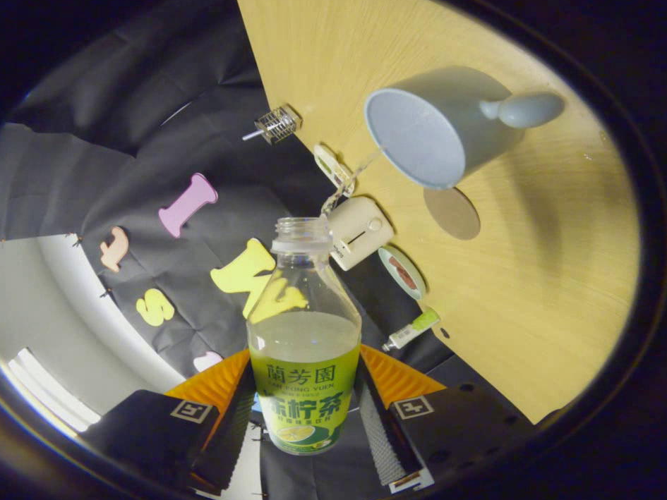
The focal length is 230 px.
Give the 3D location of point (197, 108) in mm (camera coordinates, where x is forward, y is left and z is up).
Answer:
(632, 536, 695)

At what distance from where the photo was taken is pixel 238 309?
861 millimetres

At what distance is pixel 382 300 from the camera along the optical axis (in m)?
0.832

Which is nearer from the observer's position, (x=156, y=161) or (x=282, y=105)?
(x=282, y=105)

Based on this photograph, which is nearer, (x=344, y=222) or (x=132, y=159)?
(x=344, y=222)

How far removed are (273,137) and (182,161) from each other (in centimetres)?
49.5

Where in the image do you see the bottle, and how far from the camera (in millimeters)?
[304,340], 95 millimeters

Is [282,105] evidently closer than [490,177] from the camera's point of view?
No

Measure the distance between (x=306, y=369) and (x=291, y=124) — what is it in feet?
1.887

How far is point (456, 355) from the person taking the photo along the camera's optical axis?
2.686 ft

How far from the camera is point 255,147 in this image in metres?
0.707

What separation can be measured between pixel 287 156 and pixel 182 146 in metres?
0.468

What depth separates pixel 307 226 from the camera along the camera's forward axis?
0.360 ft

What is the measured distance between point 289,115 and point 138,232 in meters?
0.901

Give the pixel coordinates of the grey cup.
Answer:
(437, 132)

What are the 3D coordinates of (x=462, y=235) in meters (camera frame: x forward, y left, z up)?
(0.293, -0.190, 0.024)

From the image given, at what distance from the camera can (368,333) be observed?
864 mm

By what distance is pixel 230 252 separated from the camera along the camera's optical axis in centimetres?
79.8

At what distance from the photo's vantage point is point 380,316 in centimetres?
84.8
